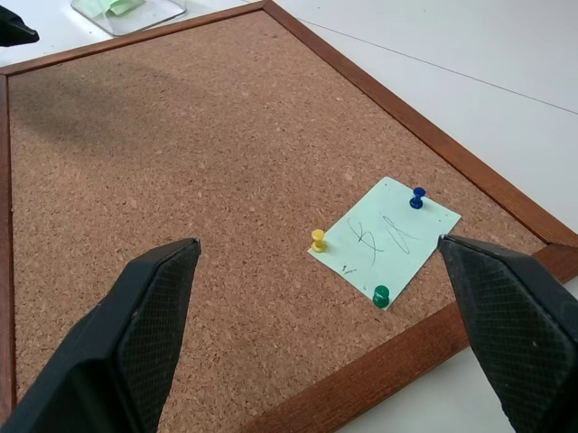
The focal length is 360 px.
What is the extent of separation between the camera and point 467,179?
215 millimetres

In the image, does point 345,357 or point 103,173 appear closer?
point 345,357

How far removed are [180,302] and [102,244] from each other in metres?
0.132

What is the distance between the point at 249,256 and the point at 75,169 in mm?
141

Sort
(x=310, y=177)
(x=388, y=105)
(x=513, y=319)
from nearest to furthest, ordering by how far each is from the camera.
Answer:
(x=513, y=319) < (x=310, y=177) < (x=388, y=105)

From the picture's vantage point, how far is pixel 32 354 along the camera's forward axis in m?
0.160

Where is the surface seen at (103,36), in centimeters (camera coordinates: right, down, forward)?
(-19.5, -19.4, 37.8)

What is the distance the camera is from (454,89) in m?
0.297

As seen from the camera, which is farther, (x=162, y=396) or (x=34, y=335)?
(x=34, y=335)

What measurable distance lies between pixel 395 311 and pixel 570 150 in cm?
19.2

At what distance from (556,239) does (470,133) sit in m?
0.107

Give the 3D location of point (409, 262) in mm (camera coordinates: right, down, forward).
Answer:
(63, 23, 181)

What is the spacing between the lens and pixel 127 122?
0.265m

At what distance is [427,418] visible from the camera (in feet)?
0.465

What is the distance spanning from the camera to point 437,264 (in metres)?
0.180

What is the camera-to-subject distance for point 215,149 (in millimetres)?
241

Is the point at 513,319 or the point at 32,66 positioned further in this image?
the point at 32,66

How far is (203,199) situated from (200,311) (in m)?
0.071

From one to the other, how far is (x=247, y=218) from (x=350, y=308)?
7.6 centimetres

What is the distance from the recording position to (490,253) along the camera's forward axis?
0.263 feet

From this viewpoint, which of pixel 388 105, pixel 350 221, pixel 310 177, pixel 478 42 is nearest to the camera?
pixel 350 221

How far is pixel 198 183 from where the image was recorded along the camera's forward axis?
0.729 feet

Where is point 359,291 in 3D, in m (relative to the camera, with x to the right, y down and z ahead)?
(0.036, 0.036, 0.172)
